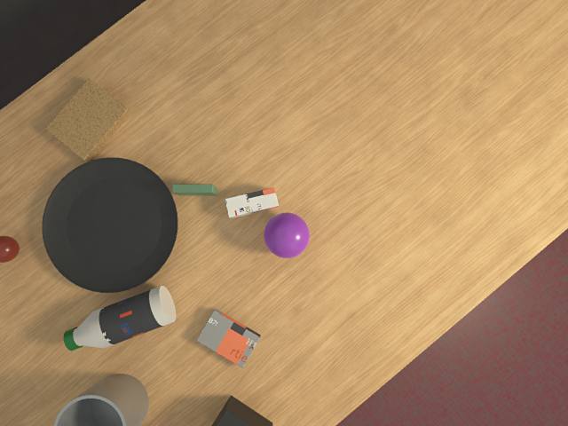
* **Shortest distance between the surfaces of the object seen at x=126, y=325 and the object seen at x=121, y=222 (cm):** 1.3 centimeters
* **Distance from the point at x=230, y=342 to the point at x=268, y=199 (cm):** 21.7 centimeters
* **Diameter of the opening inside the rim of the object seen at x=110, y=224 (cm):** 20.1 centimeters
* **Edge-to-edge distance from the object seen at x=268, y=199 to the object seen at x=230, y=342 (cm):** 13.8 centimeters
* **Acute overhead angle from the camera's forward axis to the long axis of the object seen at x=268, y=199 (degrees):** 73°
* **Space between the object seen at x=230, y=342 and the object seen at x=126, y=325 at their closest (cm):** 4.1 centimeters
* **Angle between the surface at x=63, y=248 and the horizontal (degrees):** 21°
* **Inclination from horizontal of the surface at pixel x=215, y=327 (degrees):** 0°
